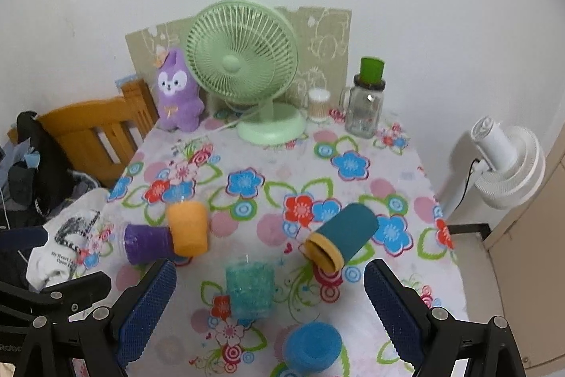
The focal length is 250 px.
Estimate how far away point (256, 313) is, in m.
0.27
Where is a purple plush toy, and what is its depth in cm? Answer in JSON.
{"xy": [181, 107], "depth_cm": 56.8}
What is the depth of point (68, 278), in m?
0.43
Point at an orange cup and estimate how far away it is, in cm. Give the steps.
Pixel: (186, 216)
Edges: (183, 200), (196, 256)
Size in the image = √((196 − 183)² + (256 − 200)²) = 57 px
Physical size ≈ 9.0 cm
Depth = focal length × physical size / size in the image = 250 × 9.0 / 57 = 39.5 cm
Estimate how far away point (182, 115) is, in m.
0.58
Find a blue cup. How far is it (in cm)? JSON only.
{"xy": [312, 348], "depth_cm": 21.4}
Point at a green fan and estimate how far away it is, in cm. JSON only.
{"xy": [241, 47], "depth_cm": 34.5}
